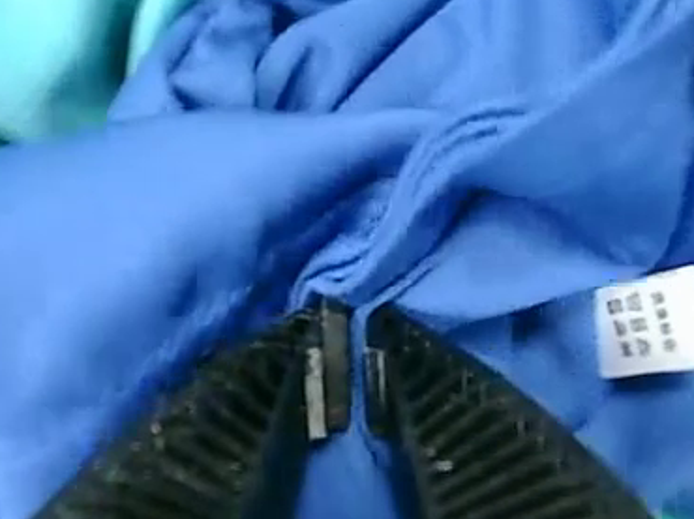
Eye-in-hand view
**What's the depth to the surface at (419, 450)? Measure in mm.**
Roughly 98 mm from the viewpoint.

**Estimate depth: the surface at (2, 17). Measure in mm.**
Roughly 140 mm.

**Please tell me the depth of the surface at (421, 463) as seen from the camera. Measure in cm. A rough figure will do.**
Looks like 10 cm.

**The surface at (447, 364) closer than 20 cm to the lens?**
Yes.

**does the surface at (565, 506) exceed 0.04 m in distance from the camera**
Yes.

